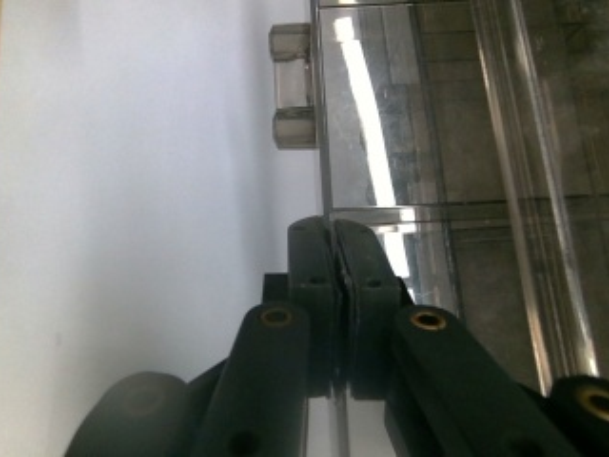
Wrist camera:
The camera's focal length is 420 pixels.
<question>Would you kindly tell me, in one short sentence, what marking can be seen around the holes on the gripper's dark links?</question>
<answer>Some of the holes are ringed with a brassy, gold-coloured rim.</answer>
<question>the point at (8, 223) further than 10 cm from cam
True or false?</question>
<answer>true</answer>
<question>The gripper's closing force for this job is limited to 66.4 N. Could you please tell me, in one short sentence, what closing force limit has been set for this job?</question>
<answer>The closing force limit is 66.4 N.</answer>
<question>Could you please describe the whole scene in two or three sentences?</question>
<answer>A dark robotic gripper with its two fingers close together reaches in from the bottom of the view. Beyond it on the right is a clear, smoky-looking plastic object with straight ridges and compartments, and a plain whitish surface fills the left side.</answer>
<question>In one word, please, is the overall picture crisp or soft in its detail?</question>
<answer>Soft.</answer>
